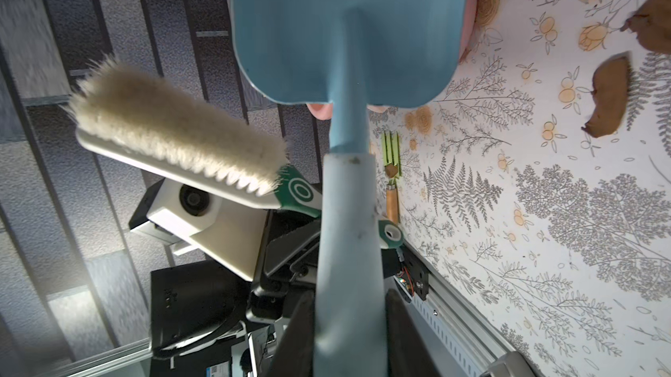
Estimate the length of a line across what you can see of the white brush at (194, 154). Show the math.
Physical size ~ 3.5 cm
Edges: (184, 183), (213, 106)
Size in pixels = sqrt((213 - 184)**2 + (183 - 106)**2) = 82 px
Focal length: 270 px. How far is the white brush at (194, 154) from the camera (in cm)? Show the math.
Distance = focal length * physical size / size in pixels = 270 * 3.5 / 82 = 11.5 cm
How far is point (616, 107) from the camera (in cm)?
20.0
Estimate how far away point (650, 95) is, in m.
0.183
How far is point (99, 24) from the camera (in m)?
0.574
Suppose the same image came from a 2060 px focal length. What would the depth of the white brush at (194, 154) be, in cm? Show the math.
Distance = focal length * physical size / size in pixels = 2060 * 3.5 / 82 = 87.9 cm
